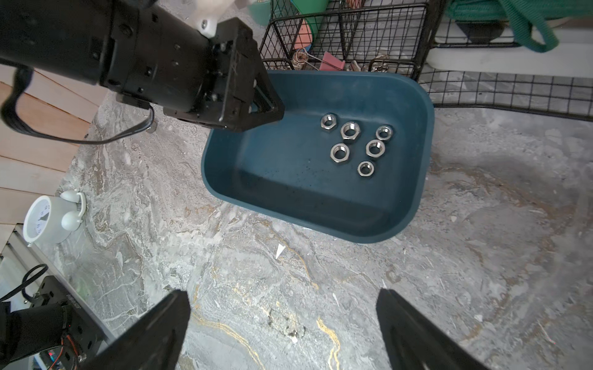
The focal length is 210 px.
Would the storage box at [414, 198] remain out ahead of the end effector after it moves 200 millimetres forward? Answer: no
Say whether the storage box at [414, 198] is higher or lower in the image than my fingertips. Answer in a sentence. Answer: In the image, the storage box at [414, 198] appears higher than the fingertips.
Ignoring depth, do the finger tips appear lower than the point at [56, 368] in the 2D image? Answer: No.
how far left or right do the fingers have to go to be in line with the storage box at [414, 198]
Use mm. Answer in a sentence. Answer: The lateral offset of the storage box at [414, 198] from the gripper fingertips is 110 millimetres to the right.
